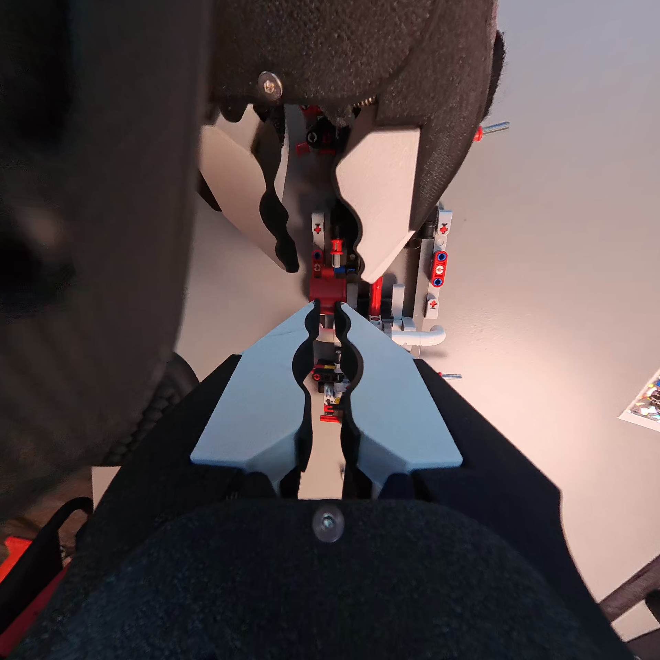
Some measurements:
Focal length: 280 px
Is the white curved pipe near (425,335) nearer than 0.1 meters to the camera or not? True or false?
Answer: false
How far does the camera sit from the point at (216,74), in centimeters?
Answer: 6.6 centimeters
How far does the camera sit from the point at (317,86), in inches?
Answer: 2.5 inches
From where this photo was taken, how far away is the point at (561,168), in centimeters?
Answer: 16.8 centimeters
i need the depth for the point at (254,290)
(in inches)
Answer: 8.7 inches
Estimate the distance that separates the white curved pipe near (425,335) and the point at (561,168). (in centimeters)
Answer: 13.0 centimeters
